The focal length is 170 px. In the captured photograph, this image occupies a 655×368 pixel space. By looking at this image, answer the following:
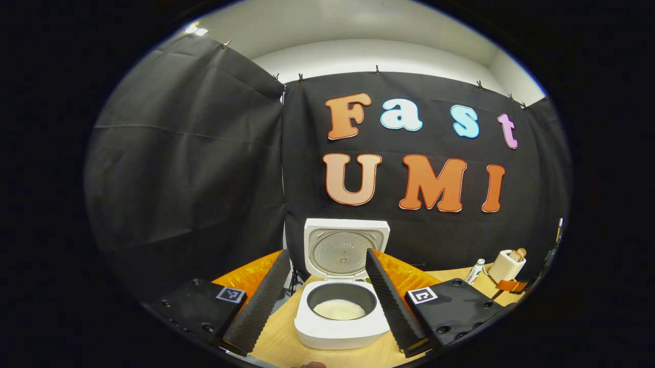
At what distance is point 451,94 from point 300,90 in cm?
94.6

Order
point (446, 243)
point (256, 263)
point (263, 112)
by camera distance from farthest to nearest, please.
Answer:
point (263, 112) → point (446, 243) → point (256, 263)

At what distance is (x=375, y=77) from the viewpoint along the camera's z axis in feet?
2.450

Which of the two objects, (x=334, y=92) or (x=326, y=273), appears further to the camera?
(x=334, y=92)

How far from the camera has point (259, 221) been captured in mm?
800

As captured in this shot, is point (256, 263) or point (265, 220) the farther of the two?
point (265, 220)

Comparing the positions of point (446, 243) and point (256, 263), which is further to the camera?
point (446, 243)

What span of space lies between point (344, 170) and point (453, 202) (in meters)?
0.607

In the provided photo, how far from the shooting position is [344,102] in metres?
0.830

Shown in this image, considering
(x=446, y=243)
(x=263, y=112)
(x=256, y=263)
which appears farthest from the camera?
(x=263, y=112)

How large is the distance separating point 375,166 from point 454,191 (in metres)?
0.437

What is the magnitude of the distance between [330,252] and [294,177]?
64.5 centimetres

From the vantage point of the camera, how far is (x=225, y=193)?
587 mm

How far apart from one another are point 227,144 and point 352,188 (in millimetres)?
658

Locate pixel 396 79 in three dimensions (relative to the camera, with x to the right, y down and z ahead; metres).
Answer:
(0.394, -0.690, 0.702)

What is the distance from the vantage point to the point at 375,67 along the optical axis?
736mm

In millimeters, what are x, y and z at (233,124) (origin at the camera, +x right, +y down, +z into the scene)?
(-423, -303, 601)

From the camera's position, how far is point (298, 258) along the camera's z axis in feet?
3.392

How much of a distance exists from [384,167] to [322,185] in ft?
1.183

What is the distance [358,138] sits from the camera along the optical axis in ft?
2.699

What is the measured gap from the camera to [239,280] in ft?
0.271

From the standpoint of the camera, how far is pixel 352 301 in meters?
0.427

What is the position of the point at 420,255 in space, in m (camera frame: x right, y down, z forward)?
(0.497, 0.434, 0.705)
